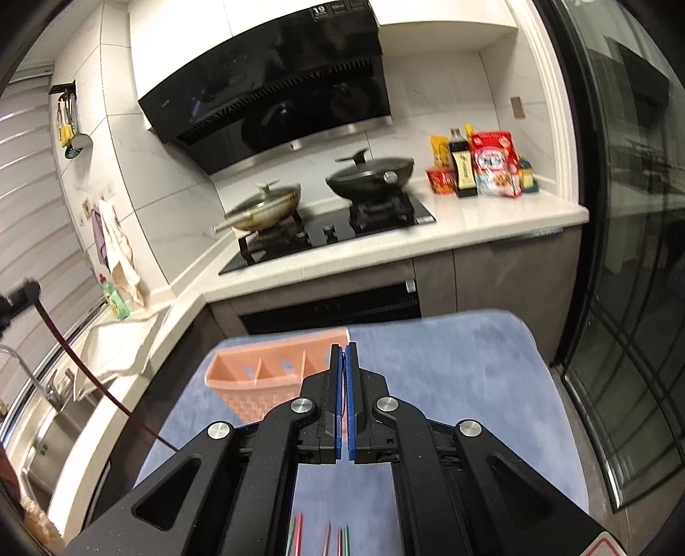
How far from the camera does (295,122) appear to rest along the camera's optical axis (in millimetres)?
929

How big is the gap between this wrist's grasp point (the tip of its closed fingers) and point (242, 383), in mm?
195

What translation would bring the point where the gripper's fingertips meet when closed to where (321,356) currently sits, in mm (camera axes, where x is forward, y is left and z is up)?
(195, 30, -50)

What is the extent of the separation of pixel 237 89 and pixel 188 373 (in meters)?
0.95

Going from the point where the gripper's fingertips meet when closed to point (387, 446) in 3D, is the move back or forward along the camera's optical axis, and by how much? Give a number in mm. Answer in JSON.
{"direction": "back", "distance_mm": 63}

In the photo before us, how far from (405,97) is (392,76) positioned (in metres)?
0.12

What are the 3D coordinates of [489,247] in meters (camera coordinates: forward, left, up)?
(0.678, -0.418, 0.115)

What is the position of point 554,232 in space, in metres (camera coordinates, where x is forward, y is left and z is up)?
(0.617, -0.647, 0.172)

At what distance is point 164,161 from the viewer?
0.81 meters

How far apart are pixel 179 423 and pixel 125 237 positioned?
72.7 centimetres

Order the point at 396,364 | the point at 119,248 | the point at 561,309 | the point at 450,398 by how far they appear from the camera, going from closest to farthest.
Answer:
the point at 450,398 → the point at 396,364 → the point at 119,248 → the point at 561,309

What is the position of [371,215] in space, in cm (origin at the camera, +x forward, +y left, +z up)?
(91.1, -9.5, 25.4)

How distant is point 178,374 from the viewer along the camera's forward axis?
2.065 ft

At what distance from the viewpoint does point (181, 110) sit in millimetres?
680

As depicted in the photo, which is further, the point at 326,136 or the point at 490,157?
the point at 326,136

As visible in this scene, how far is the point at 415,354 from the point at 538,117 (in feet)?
3.17

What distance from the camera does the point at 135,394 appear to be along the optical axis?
0.45 metres

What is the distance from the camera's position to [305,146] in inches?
42.62

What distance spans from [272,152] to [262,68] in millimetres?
448

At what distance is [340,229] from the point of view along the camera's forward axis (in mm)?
908

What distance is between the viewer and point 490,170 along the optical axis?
2.631ft

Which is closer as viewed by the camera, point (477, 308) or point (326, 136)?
point (477, 308)

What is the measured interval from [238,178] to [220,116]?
403mm

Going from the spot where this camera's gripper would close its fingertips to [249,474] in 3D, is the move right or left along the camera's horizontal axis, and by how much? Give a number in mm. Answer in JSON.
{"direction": "left", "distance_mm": 24}

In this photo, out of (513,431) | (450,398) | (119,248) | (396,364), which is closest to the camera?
(513,431)

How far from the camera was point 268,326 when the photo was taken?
0.88 m

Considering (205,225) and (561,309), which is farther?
(205,225)
